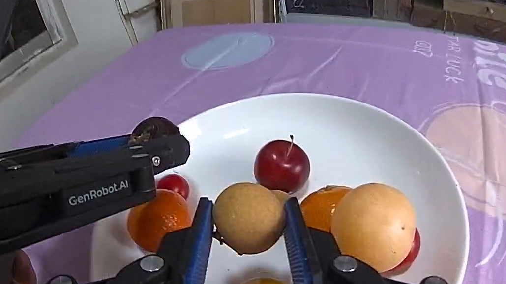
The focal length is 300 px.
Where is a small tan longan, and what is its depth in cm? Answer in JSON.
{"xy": [249, 219], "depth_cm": 11.4}
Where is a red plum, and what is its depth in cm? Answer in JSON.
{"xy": [281, 166], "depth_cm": 20.8}
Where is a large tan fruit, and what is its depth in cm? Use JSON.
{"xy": [374, 227], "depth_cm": 12.4}
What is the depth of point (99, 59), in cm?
131.3
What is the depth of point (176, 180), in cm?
23.0
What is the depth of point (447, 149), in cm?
23.6
